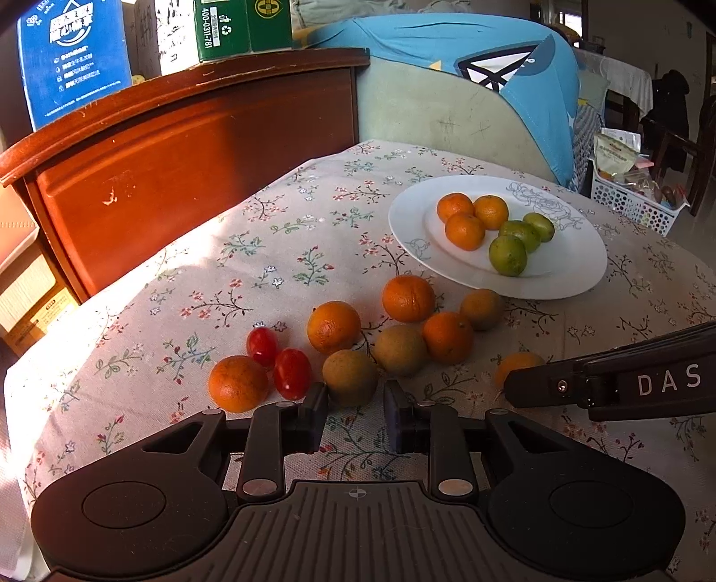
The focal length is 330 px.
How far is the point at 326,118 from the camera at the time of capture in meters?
0.420

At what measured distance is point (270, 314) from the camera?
22.4 cm

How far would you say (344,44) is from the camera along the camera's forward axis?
40.5 centimetres

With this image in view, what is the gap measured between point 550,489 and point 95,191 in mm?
360

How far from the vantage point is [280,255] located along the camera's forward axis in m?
0.278

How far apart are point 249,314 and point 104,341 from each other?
128 millimetres

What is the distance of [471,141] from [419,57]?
142mm

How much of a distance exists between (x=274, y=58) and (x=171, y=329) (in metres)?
0.308

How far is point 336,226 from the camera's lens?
1.007 ft

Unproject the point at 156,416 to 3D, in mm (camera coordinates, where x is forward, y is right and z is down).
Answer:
(163, -118, 62)

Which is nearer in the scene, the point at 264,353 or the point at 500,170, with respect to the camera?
the point at 264,353

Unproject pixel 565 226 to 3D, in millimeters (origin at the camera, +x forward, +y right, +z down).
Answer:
(276, 203, -81)

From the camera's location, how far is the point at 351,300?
23.0cm

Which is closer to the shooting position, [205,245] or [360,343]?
[360,343]

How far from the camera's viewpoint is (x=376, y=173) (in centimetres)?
38.9

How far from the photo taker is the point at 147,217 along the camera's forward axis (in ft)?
0.924

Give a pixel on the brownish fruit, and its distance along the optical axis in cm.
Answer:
[350, 378], 15.7 cm

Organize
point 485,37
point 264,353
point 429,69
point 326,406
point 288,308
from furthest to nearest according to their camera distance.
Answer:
point 429,69 → point 485,37 → point 288,308 → point 264,353 → point 326,406
